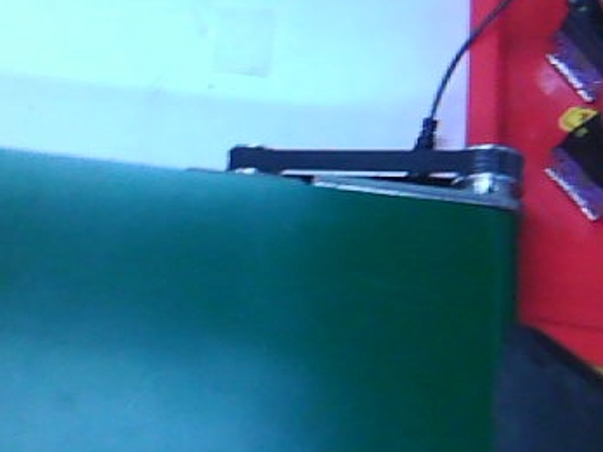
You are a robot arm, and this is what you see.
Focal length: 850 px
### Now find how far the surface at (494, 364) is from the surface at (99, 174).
161 mm

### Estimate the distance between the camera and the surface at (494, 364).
306 mm

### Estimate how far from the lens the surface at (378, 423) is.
298 mm

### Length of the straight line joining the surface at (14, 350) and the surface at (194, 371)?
65 mm

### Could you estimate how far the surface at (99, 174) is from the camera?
326 mm

